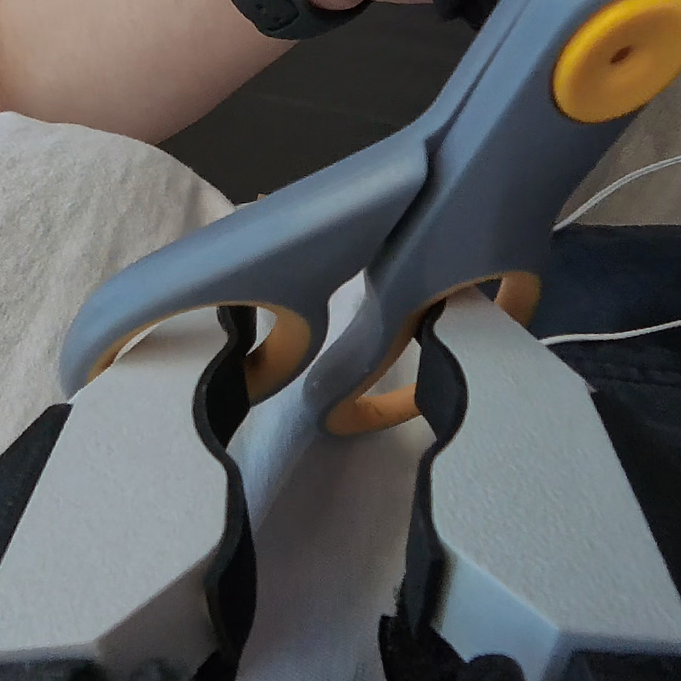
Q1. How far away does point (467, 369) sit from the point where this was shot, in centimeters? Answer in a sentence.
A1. The camera sees point (467, 369) at a depth of 9.9 cm.

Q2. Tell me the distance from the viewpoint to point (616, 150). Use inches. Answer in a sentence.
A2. Measured from the camera, point (616, 150) is 72.2 in away.

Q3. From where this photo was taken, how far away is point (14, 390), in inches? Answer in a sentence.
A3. In camera coordinates, point (14, 390) has a depth of 6.8 in.

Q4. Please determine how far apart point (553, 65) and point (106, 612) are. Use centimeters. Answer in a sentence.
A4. Measured point to point, point (553, 65) and point (106, 612) are 7.9 cm apart.

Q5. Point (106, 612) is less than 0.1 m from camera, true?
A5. yes

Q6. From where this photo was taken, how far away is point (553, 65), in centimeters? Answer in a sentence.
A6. Relative to the camera, point (553, 65) sits at a depth of 7.7 cm.

